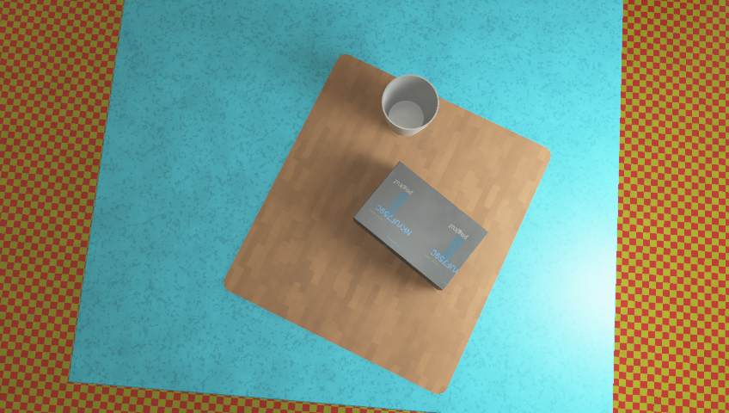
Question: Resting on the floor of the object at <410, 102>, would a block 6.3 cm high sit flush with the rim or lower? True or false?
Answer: true

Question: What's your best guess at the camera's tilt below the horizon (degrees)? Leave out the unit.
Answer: 82

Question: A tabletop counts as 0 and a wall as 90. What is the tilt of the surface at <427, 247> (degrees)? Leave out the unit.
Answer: 0

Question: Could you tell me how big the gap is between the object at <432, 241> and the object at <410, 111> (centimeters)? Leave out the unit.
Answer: 5.1

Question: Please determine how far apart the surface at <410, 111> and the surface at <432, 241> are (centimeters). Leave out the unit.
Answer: 25.6

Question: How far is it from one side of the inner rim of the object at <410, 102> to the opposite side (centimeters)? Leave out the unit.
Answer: 9.4

